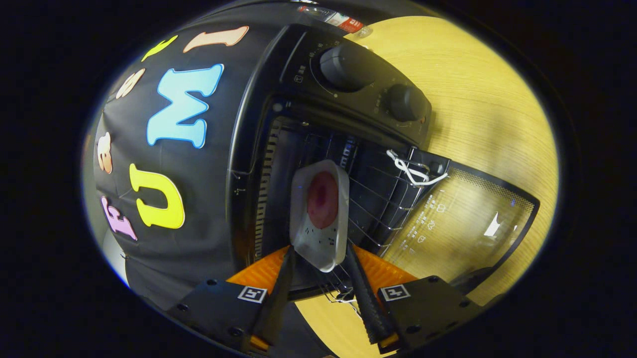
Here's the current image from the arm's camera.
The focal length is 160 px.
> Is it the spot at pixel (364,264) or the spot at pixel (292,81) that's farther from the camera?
the spot at pixel (364,264)
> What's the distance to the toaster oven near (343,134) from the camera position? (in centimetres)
~11.1 cm
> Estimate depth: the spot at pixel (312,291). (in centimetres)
~20.3 cm
